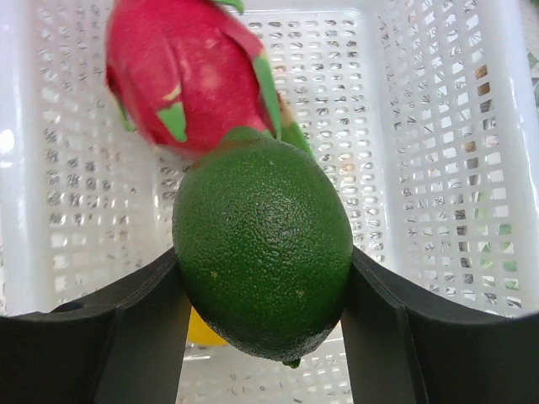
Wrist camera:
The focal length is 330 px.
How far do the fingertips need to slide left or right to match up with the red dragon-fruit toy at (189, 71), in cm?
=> 3.9 centimeters left
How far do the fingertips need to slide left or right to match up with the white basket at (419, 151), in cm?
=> 11.4 centimeters right
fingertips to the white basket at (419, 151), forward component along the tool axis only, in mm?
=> Approx. 110 millimeters
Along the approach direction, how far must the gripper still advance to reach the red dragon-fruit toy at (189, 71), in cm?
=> Approx. 7.6 centimeters
